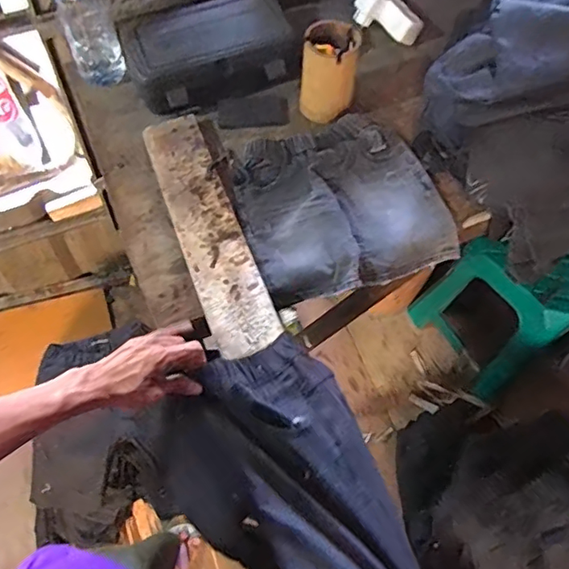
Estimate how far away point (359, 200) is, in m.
0.848
